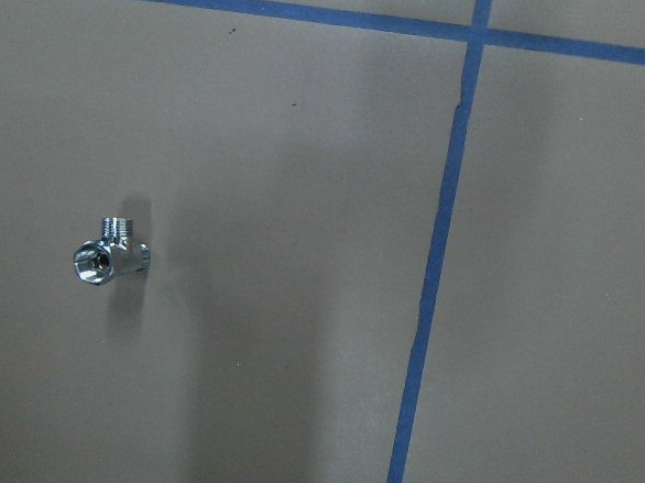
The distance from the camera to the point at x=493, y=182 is 13.0 in.
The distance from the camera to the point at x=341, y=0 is 13.2 in.
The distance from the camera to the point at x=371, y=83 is 13.2 in.
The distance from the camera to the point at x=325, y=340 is 13.6 in.
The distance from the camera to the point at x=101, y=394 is 14.2 in.
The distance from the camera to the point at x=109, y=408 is 14.2 in.
